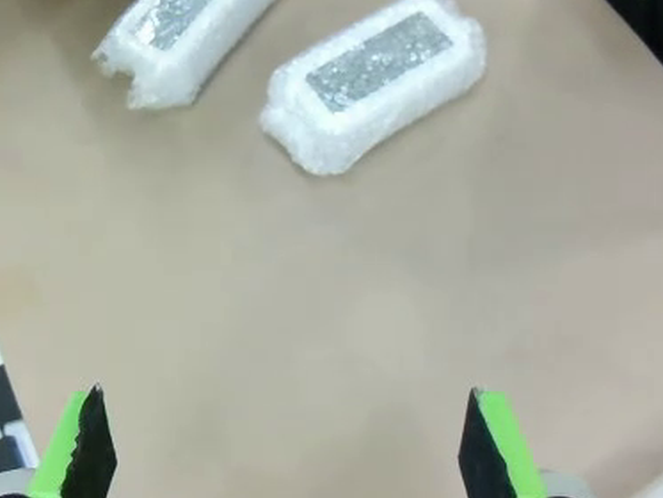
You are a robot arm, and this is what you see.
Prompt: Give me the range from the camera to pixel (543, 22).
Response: around 51.0 centimetres

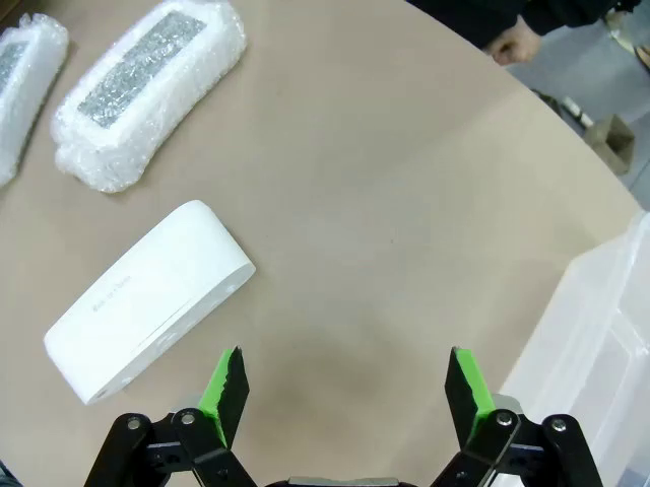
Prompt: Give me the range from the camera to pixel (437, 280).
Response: around 26.5 centimetres

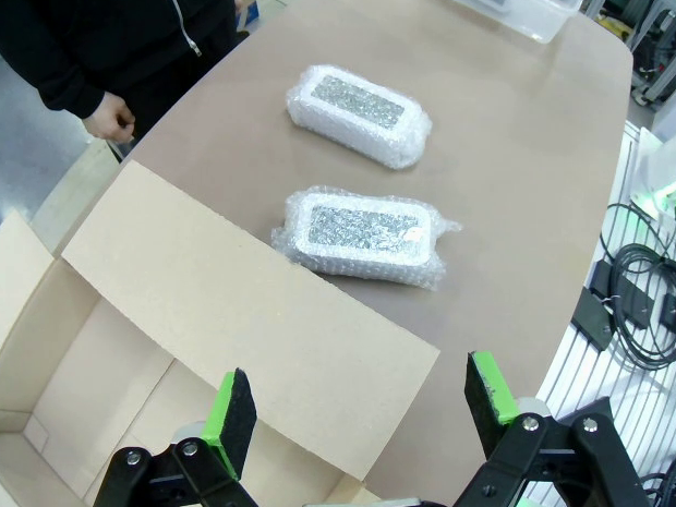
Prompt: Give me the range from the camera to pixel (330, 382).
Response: around 31.5 centimetres

